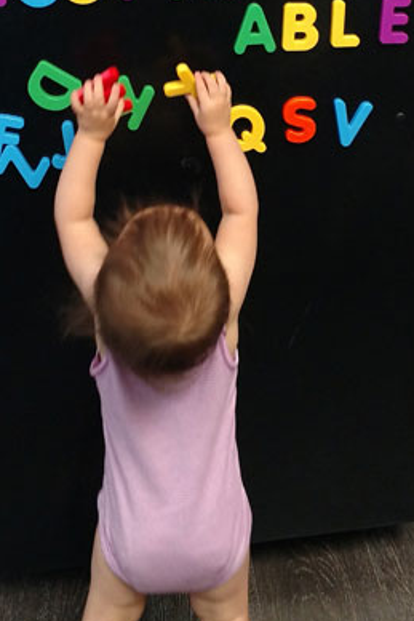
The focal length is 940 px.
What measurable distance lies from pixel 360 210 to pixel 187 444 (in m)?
0.54

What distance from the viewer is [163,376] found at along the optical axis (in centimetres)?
112

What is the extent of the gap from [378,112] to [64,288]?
1.84 feet

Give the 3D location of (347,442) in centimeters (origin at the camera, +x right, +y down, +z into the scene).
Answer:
(25, 24, 169)

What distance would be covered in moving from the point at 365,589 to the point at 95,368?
0.81 metres

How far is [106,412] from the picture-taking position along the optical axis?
1251 millimetres

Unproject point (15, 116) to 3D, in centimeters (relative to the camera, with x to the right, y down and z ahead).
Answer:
(-28, -29, 138)

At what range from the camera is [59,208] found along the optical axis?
128 cm

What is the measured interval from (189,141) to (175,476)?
0.52m

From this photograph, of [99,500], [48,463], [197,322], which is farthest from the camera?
[48,463]

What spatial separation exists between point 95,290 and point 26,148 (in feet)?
1.19

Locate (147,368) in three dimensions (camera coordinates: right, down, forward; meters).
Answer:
(-0.07, 0.07, 1.09)

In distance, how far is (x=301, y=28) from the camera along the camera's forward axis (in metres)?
1.40

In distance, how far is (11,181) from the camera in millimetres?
1418

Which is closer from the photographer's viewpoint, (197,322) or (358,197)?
(197,322)

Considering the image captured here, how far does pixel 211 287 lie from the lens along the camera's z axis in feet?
3.60

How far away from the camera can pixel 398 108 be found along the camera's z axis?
4.86ft

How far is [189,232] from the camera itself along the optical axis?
1.13 m

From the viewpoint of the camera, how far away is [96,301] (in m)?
1.13

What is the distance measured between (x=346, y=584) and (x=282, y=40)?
984 mm

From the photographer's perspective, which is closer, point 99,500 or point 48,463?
point 99,500

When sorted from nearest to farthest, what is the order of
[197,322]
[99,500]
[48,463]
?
[197,322]
[99,500]
[48,463]

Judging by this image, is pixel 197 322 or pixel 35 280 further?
pixel 35 280
